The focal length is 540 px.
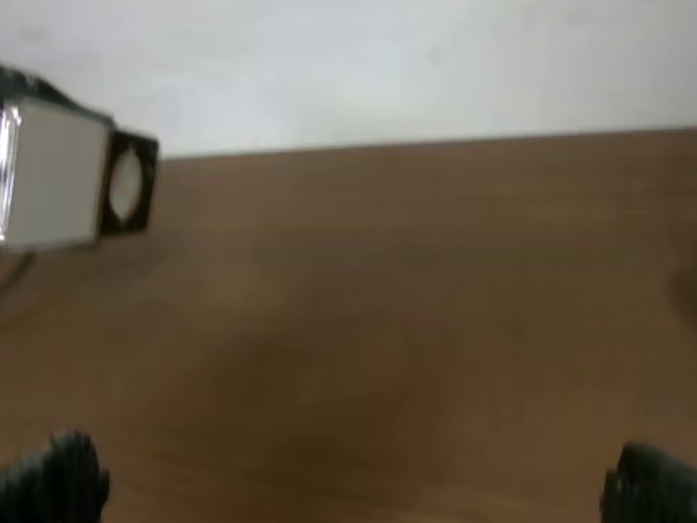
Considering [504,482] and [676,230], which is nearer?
[504,482]

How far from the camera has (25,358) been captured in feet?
1.55

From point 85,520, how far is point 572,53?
542 millimetres

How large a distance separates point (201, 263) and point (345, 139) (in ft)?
0.74

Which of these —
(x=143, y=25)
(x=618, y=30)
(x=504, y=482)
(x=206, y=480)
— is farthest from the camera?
(x=143, y=25)

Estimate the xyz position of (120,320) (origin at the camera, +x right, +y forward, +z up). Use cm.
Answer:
(-20.5, 48.5, -5.3)

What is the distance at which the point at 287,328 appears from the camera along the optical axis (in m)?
0.43

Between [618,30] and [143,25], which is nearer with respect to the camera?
[618,30]

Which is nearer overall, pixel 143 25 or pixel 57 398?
pixel 57 398

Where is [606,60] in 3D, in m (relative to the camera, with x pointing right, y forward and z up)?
(0.244, 0.500, 0.190)

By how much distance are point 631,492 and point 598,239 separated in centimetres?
38.9

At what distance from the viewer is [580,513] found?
28.6cm

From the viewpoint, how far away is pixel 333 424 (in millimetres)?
359

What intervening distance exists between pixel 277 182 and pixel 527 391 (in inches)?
14.52

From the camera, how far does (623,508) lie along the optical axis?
91 mm

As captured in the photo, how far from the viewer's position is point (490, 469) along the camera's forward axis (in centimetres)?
31.4

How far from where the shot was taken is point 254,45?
0.57 metres

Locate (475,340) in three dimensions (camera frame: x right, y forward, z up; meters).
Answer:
(0.092, 0.386, -0.057)

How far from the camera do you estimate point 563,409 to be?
333 mm

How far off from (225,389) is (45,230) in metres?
0.17

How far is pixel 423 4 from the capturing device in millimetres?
506

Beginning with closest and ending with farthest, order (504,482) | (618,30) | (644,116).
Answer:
1. (504,482)
2. (618,30)
3. (644,116)

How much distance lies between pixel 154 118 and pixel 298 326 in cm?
38.6
